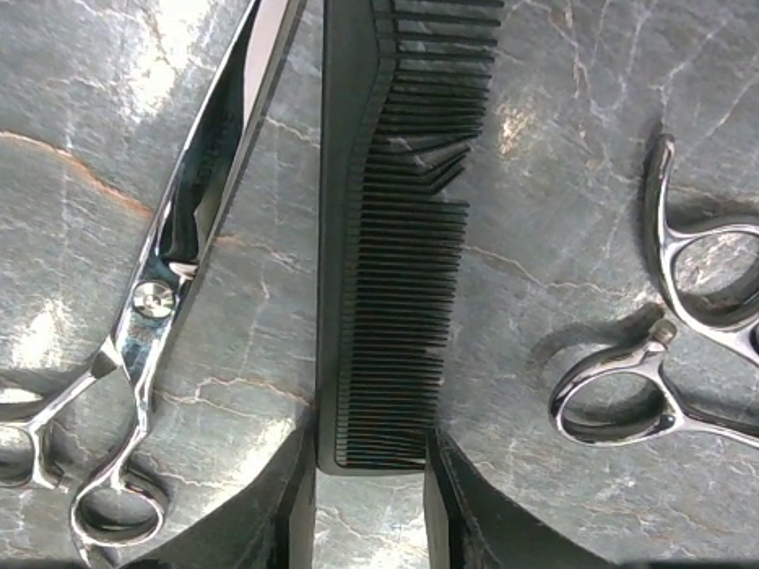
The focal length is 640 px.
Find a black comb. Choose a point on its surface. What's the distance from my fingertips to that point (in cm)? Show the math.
Where the fingertips would meet: at (372, 441), depth ~ 14.9 cm
Black comb: at (410, 26), depth ~ 10.1 cm
Ahead = object depth - fingertip depth = 10.1 - 14.9 = -4.8 cm
Right of the fingertips ~ 0.7 cm
Down from the fingertips ~ -7.3 cm
Total distance = sqrt(ahead**2 + right**2 + down**2) = sqrt((-4.8)**2 + 0.7**2 + (-7.3)**2) = 8.8 cm
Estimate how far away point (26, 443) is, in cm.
15.4
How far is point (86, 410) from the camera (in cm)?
14.7
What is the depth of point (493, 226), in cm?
12.0
